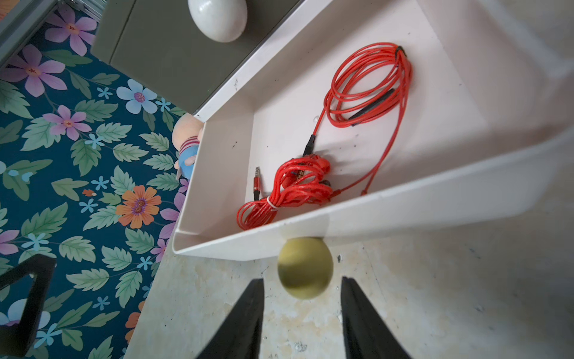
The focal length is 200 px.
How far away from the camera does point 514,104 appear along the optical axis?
70 millimetres

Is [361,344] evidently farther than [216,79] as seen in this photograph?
No

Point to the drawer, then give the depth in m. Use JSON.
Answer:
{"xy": [404, 199], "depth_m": 0.065}

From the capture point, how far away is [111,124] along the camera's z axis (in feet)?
1.67

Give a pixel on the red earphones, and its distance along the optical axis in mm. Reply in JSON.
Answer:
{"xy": [366, 84], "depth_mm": 145}

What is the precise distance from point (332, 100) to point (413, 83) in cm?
5.6

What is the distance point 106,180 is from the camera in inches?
19.55

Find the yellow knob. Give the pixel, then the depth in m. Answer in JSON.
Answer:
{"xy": [304, 264], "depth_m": 0.094}

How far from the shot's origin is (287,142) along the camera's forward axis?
182 millimetres

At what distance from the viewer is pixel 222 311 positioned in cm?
27.8

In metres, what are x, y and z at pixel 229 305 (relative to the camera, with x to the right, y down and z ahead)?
(-0.092, 0.166, 0.274)

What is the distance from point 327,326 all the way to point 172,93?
22.7 cm

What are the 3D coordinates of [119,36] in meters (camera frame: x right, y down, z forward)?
(-0.110, -0.080, 0.125)

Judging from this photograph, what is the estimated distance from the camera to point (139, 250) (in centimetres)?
53.2

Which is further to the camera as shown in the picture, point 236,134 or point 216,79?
point 236,134

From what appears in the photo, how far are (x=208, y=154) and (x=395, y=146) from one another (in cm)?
15.0

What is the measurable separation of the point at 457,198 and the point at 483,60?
0.178ft

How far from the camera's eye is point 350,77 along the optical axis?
158 millimetres

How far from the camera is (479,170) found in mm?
51

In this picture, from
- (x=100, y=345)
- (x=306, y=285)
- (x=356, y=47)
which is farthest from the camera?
(x=100, y=345)
